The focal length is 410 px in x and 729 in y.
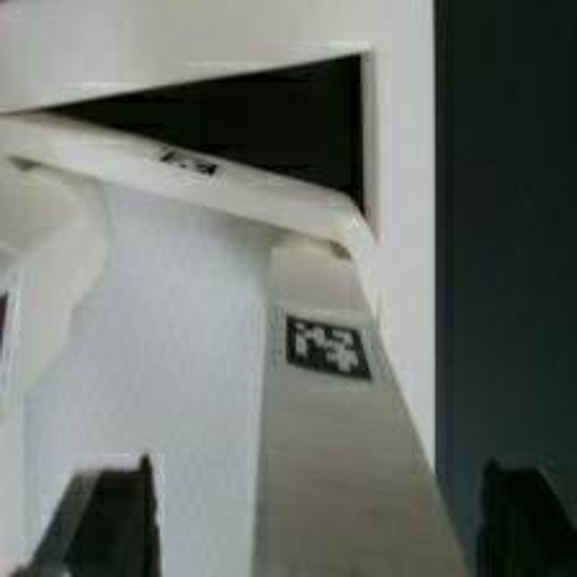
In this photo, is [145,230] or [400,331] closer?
[400,331]

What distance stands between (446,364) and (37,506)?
0.654 feet

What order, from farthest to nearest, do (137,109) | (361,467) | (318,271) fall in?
(137,109) > (318,271) > (361,467)

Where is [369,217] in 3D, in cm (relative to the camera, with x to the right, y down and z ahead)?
(3.1, -1.5, 16.5)

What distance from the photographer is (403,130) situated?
145 mm

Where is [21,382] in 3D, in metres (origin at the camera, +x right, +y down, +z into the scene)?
(-0.085, 0.017, 0.129)

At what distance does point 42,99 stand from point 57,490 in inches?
4.28

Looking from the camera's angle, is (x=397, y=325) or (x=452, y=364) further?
(x=452, y=364)

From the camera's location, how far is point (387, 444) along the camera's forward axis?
0.078 metres

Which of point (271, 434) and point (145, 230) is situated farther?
point (145, 230)

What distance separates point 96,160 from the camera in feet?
0.498

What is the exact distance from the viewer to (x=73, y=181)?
0.531 ft

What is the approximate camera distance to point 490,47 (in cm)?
17.1

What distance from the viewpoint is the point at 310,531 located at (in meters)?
0.062

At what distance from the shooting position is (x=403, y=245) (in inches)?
5.96

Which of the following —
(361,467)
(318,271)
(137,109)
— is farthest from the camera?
(137,109)

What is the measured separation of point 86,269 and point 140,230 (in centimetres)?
2.4

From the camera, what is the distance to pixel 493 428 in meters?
0.196

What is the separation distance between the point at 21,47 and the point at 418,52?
0.137 m

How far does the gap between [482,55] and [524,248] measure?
52mm

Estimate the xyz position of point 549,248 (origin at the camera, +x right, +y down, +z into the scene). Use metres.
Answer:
(0.116, -0.009, 0.184)

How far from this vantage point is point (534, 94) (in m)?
0.174

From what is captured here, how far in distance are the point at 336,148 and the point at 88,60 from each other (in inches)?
3.79
